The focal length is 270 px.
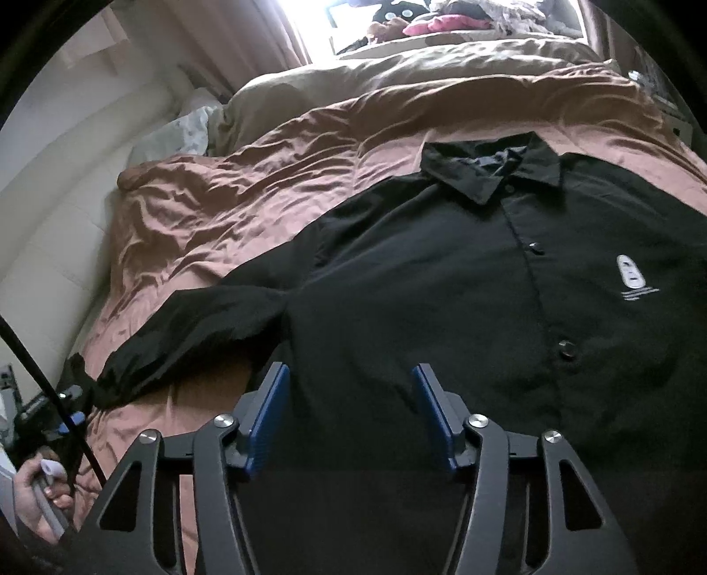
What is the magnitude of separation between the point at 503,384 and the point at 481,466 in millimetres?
144

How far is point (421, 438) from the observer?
0.594 feet

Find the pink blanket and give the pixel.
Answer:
(212,207)

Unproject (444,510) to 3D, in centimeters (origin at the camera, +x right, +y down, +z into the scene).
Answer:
(6.5, 14.1, 13.5)

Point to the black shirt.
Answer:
[442, 274]

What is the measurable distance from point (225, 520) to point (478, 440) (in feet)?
0.238

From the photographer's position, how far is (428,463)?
166 mm

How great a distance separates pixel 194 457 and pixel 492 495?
0.079m

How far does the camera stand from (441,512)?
0.445 ft

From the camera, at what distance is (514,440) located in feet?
0.229

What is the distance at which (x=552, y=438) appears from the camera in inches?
2.43

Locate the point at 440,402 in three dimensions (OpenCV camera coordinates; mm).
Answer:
(33, 37, 89)

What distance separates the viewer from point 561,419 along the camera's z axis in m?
0.139

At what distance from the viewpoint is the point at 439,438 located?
3.12 inches

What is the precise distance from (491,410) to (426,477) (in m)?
0.067

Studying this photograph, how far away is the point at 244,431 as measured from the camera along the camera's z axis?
0.074 meters
